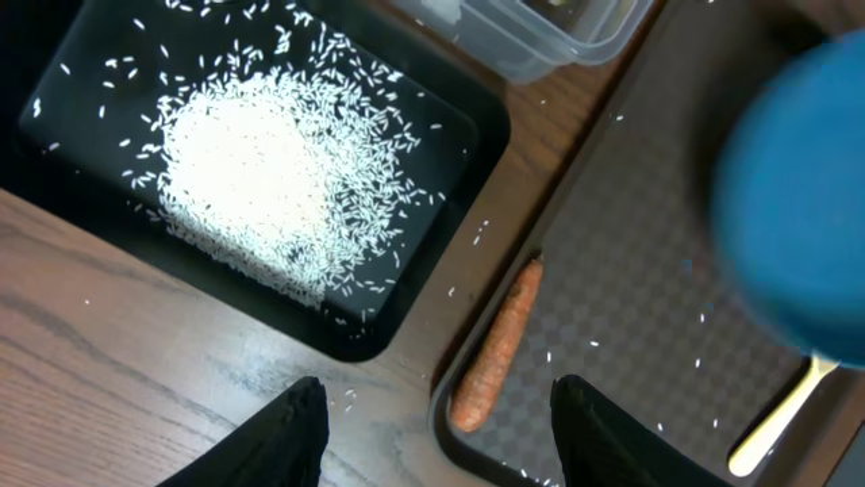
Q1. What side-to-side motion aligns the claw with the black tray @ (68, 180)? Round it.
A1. 23 centimeters to the left

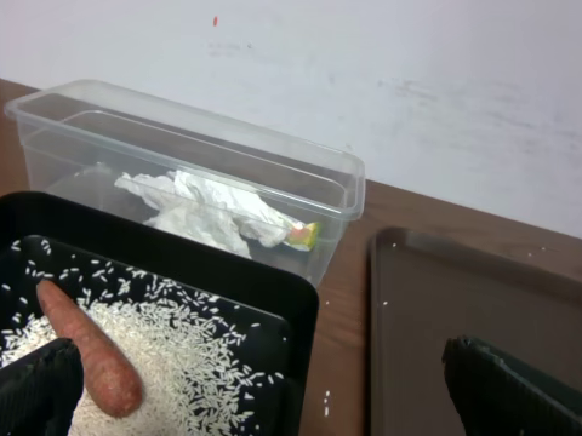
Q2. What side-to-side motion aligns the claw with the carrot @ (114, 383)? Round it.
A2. 8 centimeters to the left

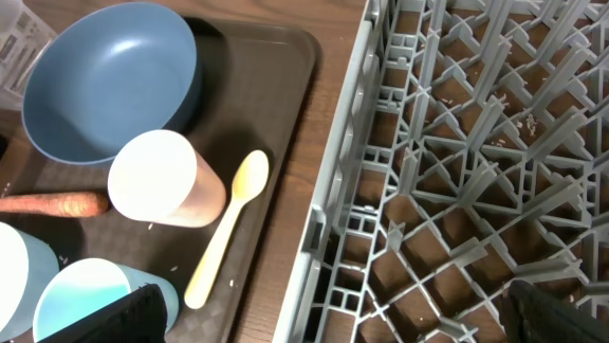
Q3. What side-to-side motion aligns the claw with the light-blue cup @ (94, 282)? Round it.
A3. 18 centimeters to the left

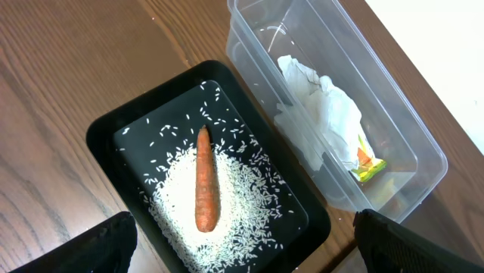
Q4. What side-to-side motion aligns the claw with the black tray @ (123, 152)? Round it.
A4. 15 centimeters to the left

